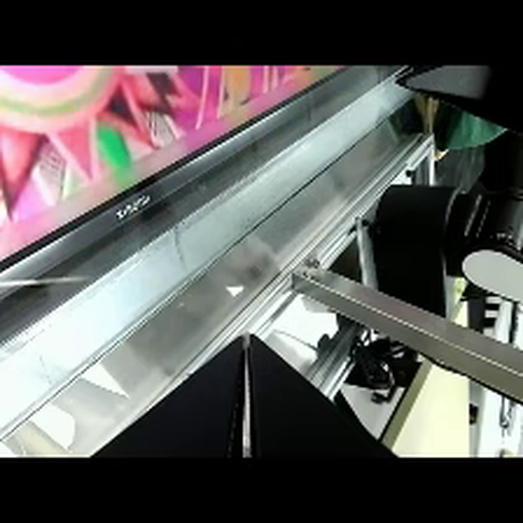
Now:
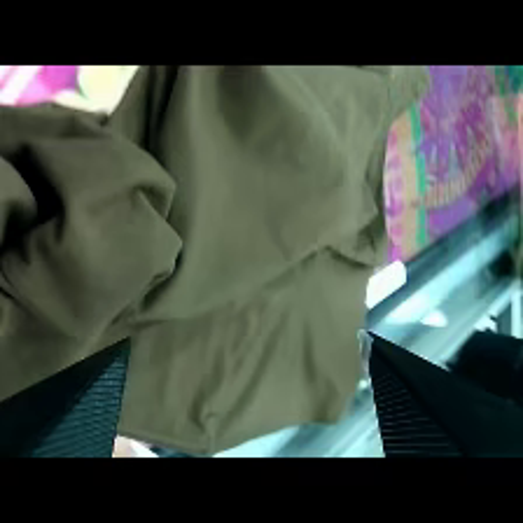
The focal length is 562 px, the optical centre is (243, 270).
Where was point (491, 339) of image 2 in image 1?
[410, 190]
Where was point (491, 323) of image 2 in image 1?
[406, 178]
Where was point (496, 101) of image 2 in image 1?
out of view
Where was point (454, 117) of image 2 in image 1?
out of view
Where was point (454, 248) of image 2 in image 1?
[360, 76]
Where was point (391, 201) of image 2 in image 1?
out of view
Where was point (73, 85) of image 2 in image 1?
out of view
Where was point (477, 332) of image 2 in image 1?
[392, 186]
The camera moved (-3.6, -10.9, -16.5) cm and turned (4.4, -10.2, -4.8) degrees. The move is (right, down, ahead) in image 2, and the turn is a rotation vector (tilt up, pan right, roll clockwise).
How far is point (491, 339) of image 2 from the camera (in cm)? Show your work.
Match in image 1: (410, 190)
Lens distortion: small
With the camera's turn undone = (410, 190) rotated by (-4.4, 10.2, 4.8) degrees = (529, 249)
Shift in y = 249 - 339 = -90 px
Pixels from centre = 249 - 270 = -21 px
Depth = (focal length * move down - pixels from centre * move ahead) / shift = (562 * (-10.9) - (-21) * (-16.5)) / (-90) = (-6125.8 - 346.5) / (-90) = -6472.3 / (-90) = 71.9 cm
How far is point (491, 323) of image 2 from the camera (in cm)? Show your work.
Match in image 1: (406, 178)
Lens distortion: small
With the camera's turn undone = (406, 178) rotated by (-4.4, 10.2, 4.8) degrees = (525, 236)
Shift in y = 236 - 323 = -87 px
Pixels from centre = 236 - 270 = -34 px
Depth = (focal length * move down - pixels from centre * move ahead) / shift = (562 * (-10.9) - (-34) * (-16.5)) / (-87) = (-6125.8 - 561) / (-87) = -6686.8 / (-87) = 76.9 cm
